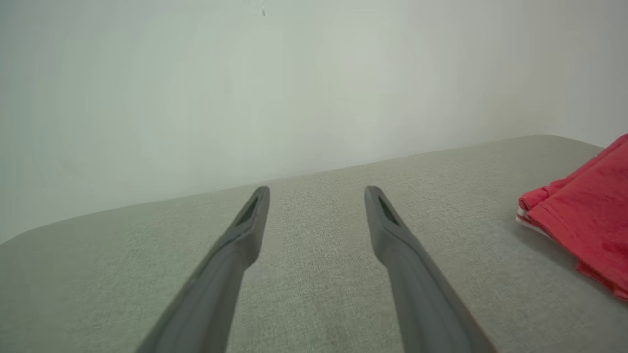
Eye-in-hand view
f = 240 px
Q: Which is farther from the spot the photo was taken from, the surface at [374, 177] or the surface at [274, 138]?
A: The surface at [274, 138].
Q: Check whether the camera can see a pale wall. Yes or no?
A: Yes.
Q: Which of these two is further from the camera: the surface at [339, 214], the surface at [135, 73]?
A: The surface at [135, 73].
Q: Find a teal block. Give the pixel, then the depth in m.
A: Not in this picture.
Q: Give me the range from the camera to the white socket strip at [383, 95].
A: White socket strip not visible.
